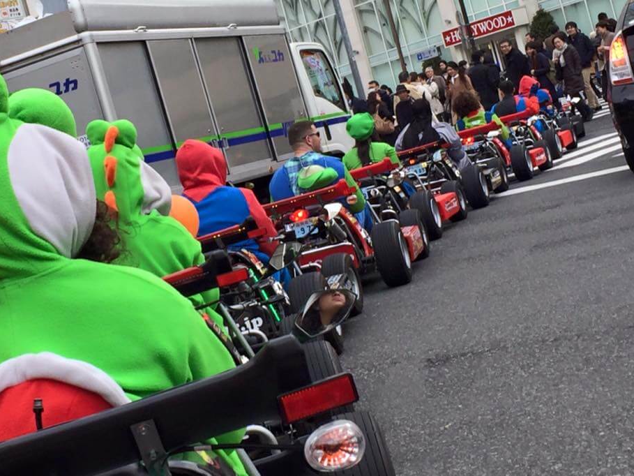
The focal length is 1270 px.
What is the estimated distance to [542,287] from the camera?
743cm

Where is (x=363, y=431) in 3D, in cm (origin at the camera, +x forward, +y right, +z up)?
(346, 13, -53)

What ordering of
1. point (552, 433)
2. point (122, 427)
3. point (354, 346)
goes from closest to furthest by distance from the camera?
point (122, 427) < point (552, 433) < point (354, 346)

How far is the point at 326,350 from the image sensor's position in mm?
4668

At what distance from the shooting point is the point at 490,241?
32.8 ft

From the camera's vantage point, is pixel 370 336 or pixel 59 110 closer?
pixel 59 110

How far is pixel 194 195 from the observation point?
729 centimetres

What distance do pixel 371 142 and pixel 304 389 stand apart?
960cm

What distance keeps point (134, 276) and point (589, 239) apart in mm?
6691

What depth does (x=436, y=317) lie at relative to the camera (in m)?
7.36

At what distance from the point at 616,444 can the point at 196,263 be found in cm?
161

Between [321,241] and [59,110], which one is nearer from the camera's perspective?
[59,110]

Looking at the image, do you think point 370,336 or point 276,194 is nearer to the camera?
point 370,336

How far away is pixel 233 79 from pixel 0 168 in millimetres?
12220

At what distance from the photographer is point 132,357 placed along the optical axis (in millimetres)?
2315

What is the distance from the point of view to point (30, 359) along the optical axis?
2.21 meters

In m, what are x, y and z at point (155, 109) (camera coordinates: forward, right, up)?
(12.75, -1.62, 1.29)

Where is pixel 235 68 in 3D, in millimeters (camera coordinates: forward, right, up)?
(14527, -934, 1943)

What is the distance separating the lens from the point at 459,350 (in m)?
6.28

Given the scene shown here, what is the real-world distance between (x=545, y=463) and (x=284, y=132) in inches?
440

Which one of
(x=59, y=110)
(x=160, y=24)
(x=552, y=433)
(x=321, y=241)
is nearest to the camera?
(x=59, y=110)

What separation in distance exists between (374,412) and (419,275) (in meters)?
3.88

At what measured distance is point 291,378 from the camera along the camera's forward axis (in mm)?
1972
